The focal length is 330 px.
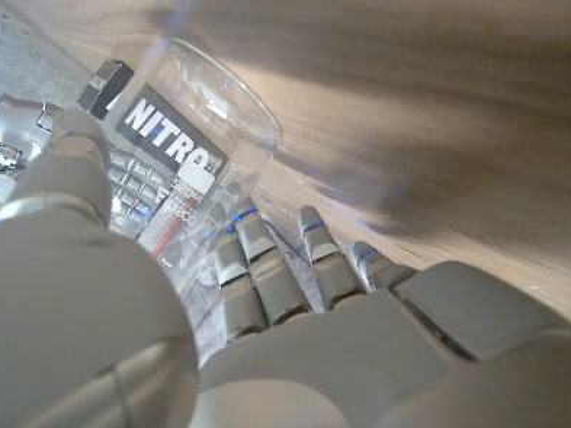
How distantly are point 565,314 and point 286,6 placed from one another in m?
0.15

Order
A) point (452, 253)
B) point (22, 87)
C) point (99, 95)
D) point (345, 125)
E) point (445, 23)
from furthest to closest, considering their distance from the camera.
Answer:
point (22, 87) > point (99, 95) > point (452, 253) > point (345, 125) > point (445, 23)

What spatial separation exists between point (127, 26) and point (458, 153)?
16.5 cm

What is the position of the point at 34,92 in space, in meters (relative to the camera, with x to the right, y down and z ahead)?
(-0.573, -0.254, 0.766)

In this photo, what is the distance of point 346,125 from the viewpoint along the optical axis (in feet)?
0.35

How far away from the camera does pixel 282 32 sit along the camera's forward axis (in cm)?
8.6

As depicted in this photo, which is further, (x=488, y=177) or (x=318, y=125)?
(x=318, y=125)

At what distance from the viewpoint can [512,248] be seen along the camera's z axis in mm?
108

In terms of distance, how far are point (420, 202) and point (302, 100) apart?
0.06 meters

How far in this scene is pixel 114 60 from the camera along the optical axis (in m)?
0.26

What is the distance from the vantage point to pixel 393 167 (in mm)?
113

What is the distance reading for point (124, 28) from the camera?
17.3 centimetres

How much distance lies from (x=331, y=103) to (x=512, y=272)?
94 mm

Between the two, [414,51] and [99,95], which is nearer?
[414,51]

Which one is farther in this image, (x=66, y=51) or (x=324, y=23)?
(x=66, y=51)

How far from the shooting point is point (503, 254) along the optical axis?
0.384ft

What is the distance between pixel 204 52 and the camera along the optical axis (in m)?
0.12

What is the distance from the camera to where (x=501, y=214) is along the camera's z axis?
93 millimetres

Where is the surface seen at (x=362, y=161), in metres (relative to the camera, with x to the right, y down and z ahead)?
(0.030, -0.018, 0.126)

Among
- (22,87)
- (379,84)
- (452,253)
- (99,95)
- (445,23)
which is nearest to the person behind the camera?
(445,23)

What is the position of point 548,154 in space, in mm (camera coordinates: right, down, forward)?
(51, -11, 64)

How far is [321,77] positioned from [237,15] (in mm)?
28
